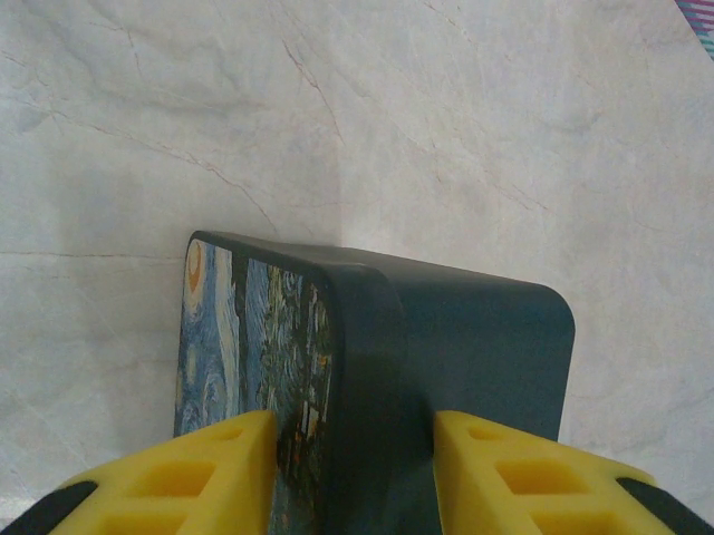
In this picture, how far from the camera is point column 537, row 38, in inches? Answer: Looks like 10.4 inches.
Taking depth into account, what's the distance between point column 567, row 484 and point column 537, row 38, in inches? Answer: My estimate is 10.8 inches.
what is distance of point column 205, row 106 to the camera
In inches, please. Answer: About 7.0 inches from the camera.
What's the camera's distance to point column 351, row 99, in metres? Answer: 0.210 metres.
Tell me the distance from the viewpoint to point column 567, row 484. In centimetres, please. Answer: Looks like 6.6 centimetres.
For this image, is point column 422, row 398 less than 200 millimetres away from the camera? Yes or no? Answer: Yes.
